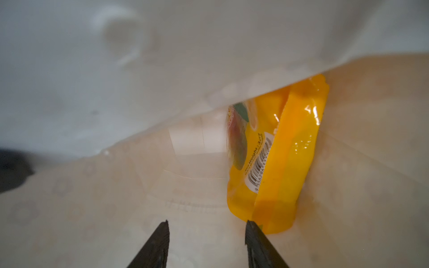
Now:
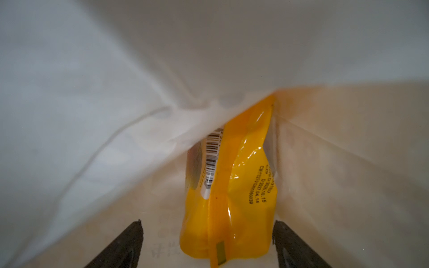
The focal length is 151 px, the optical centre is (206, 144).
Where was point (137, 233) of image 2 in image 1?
on the gripper
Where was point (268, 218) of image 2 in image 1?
moved
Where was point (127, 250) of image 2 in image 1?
on the gripper
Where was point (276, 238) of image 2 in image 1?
on the gripper
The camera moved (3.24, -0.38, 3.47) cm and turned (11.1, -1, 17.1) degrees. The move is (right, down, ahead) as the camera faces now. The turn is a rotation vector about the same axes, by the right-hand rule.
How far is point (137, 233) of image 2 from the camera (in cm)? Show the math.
In image 1: it moves with the camera, so can't triangulate
Depth by eye ≈ 8.5 cm
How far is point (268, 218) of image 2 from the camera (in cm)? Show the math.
In image 1: it moved, so can't triangulate
Depth by eye ≈ 10.3 cm
